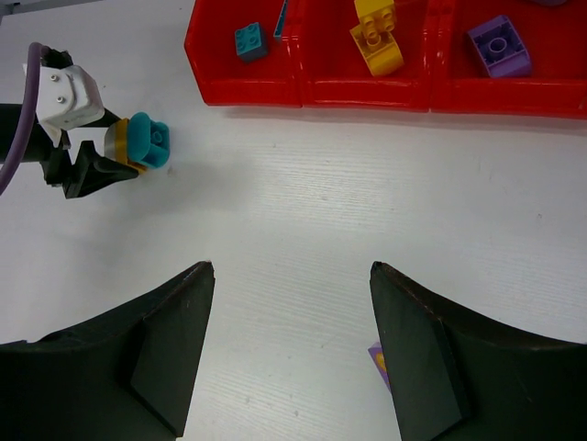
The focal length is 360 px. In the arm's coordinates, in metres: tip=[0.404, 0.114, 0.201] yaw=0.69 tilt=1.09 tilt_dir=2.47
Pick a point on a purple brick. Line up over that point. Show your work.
Purple brick: at (498, 46)
Going straight down, the gripper lands at: (375, 280)
Gap right in the picture ≈ 0.116 m
Gap up in the picture ≈ 0.193 m
Picture right, in the arm's axes = (cos(yaw), sin(yaw)) = (cos(0.69), sin(0.69)) = (0.771, 0.637)
Picture up, in the arm's axes = (-sin(yaw), cos(yaw)) = (-0.637, 0.771)
Move = gap right * picture right + gap up * picture up = 0.116 * (0.771, 0.637) + 0.193 * (-0.637, 0.771) = (-0.034, 0.223) m
New position = tip + move = (0.404, 0.114) + (-0.034, 0.223) = (0.370, 0.337) m
Distance to move = sqrt((-0.034)^2 + 0.223^2) = 0.226 m
Lined up before moving (within 0.02 m)? 0.226 >= 0.02, so no
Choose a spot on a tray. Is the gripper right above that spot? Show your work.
Tray: at (303, 92)
Going straight down, the gripper lands at: (375, 280)
Gap right in the picture ≈ -0.052 m
Gap up in the picture ≈ 0.177 m
Picture right, in the arm's axes = (cos(yaw), sin(yaw)) = (cos(0.69), sin(0.69)) = (0.771, 0.637)
Picture up, in the arm's axes = (-sin(yaw), cos(yaw)) = (-0.637, 0.771)
Move = gap right * picture right + gap up * picture up = -0.052 * (0.771, 0.637) + 0.177 * (-0.637, 0.771) = (-0.153, 0.103) m
New position = tip + move = (0.404, 0.114) + (-0.153, 0.103) = (0.251, 0.217) m
Distance to move = sqrt((-0.153)^2 + 0.103^2) = 0.184 m
Lined up (within 0.02 m)? 0.184 >= 0.02, so no
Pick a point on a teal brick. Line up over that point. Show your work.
Teal brick: at (248, 41)
Going straight down, the gripper lands at: (375, 280)
Gap right in the picture ≈ -0.122 m
Gap up in the picture ≈ 0.263 m
Picture right, in the arm's axes = (cos(yaw), sin(yaw)) = (cos(0.69), sin(0.69)) = (0.771, 0.637)
Picture up, in the arm's axes = (-sin(yaw), cos(yaw)) = (-0.637, 0.771)
Move = gap right * picture right + gap up * picture up = -0.122 * (0.771, 0.637) + 0.263 * (-0.637, 0.771) = (-0.262, 0.125) m
New position = tip + move = (0.404, 0.114) + (-0.262, 0.125) = (0.142, 0.239) m
Distance to move = sqrt((-0.262)^2 + 0.125^2) = 0.290 m
Lined up before moving (within 0.02 m)? 0.290 >= 0.02, so no
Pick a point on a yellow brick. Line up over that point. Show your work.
Yellow brick: at (378, 38)
Going straight down, the gripper lands at: (375, 280)
Gap right in the picture ≈ 0.019 m
Gap up in the picture ≈ 0.224 m
Picture right, in the arm's axes = (cos(yaw), sin(yaw)) = (cos(0.69), sin(0.69)) = (0.771, 0.637)
Picture up, in the arm's axes = (-sin(yaw), cos(yaw)) = (-0.637, 0.771)
Move = gap right * picture right + gap up * picture up = 0.019 * (0.771, 0.637) + 0.224 * (-0.637, 0.771) = (-0.128, 0.185) m
New position = tip + move = (0.404, 0.114) + (-0.128, 0.185) = (0.276, 0.299) m
Distance to move = sqrt((-0.128)^2 + 0.185^2) = 0.225 m
Lined up before moving (within 0.02 m)? 0.225 >= 0.02, so no
